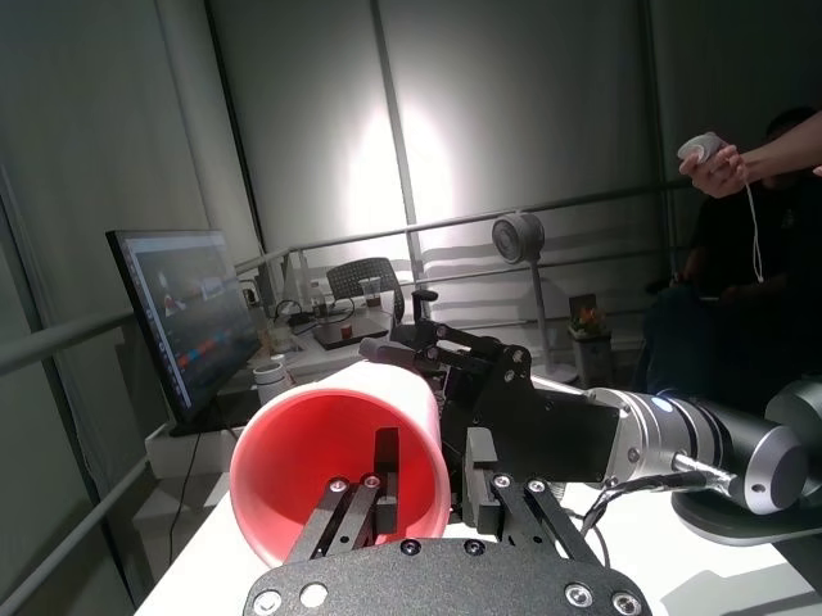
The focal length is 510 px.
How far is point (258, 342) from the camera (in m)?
1.507
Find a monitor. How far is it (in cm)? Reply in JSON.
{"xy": [180, 309], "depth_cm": 102.2}
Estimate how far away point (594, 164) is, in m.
2.974
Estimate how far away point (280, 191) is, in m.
3.345
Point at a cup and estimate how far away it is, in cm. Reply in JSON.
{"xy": [323, 462], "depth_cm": 20.0}
